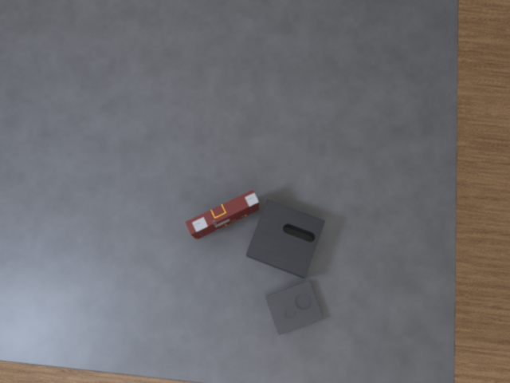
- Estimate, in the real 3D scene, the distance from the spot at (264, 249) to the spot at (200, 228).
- Approx. 145 millimetres.
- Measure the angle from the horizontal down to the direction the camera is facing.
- Approx. 77 degrees.
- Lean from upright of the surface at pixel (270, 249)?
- Approx. 90 degrees.
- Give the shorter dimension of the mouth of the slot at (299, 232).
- Approx. 22 millimetres.
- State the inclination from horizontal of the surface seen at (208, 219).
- Approx. 0 degrees.
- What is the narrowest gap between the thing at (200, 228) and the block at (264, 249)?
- Approx. 12 millimetres.
